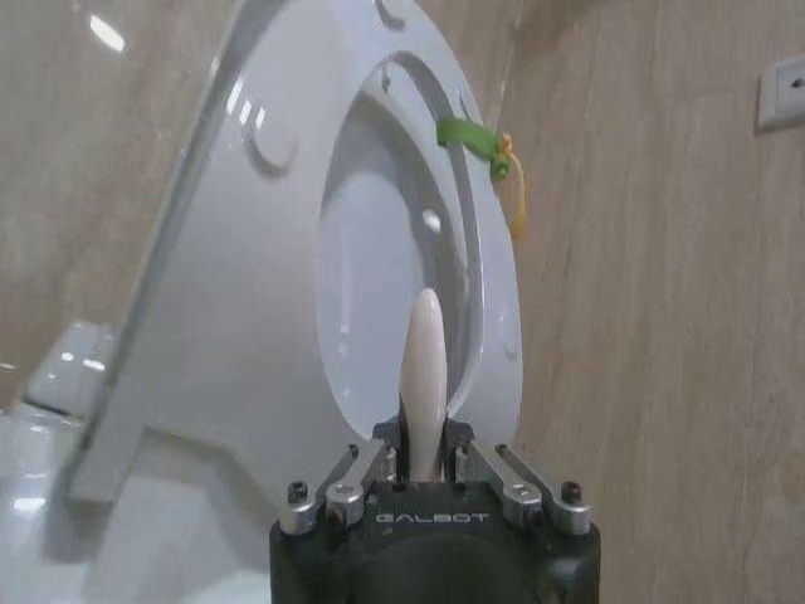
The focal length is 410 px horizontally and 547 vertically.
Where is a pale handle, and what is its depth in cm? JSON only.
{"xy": [424, 378], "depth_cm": 19.5}
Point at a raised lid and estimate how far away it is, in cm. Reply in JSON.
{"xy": [240, 303], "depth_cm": 27.6}
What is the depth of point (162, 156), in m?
0.581
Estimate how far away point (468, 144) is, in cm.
49.1
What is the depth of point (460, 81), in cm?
50.7
